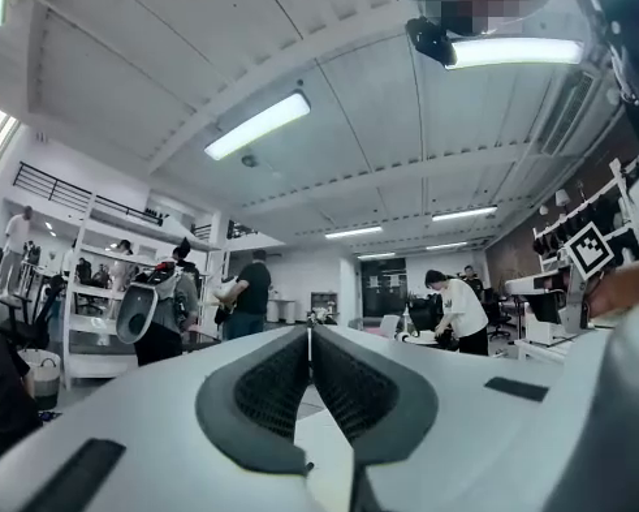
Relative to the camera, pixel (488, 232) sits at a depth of 5.0 m.
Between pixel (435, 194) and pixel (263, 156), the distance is 2.9 m.
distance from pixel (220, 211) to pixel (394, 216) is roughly 3.6 m
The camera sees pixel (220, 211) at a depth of 3.2 m.
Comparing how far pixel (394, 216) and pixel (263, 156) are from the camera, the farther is pixel (394, 216).
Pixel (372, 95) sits 1.4 m from the camera.
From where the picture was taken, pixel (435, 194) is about 3.1 m away.
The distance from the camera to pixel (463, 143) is 1.9 m.
